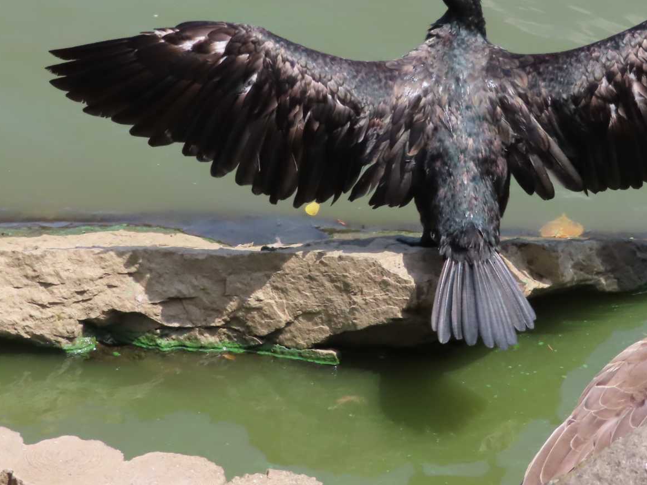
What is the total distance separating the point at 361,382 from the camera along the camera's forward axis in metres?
5.55

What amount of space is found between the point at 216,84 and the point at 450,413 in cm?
170

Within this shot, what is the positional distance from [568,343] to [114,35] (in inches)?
134

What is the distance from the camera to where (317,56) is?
5.93 m

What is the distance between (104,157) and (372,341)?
7.68 ft

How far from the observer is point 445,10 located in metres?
7.70

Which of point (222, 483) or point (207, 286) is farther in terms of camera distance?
point (207, 286)

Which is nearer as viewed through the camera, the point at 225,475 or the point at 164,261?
the point at 225,475

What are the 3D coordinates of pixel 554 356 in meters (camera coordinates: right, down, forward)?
(0.97, 0.48, 5.78)

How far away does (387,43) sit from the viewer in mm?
7902

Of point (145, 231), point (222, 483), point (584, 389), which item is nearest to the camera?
point (222, 483)

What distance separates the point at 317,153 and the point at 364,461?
1.50m

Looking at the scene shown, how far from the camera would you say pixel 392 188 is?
5937 mm

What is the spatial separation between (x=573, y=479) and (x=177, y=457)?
1.97 m

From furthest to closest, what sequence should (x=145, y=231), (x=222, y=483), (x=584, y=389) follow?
(x=145, y=231) > (x=584, y=389) > (x=222, y=483)

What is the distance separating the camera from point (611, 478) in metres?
2.63

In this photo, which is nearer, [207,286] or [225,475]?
[225,475]

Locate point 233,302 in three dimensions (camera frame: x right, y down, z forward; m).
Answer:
(-0.37, 0.24, 5.57)

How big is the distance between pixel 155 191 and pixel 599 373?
298cm

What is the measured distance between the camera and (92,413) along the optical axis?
523cm

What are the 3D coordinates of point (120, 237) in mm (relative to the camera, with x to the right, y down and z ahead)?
(-905, -23, 6093)

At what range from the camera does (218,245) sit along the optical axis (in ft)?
20.6

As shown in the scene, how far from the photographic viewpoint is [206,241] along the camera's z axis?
20.9 ft
